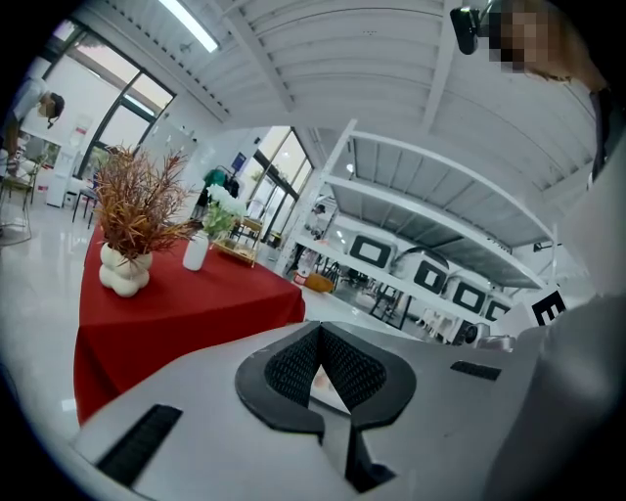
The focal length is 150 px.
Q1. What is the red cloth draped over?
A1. A table

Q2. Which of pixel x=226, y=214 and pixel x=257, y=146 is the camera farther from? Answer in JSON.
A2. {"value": "pixel x=257, y=146"}

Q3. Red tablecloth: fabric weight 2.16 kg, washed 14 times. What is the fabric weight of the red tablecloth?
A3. 2.16 kg

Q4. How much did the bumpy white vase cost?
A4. The photo can't show what the vase cost.

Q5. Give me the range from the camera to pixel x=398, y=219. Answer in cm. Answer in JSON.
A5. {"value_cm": 100}

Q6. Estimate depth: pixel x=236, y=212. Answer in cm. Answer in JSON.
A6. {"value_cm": 42}

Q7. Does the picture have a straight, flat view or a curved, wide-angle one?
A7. Curved, wide-angle (fisheye)

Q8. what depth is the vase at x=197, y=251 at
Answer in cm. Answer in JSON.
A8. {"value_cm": 38}

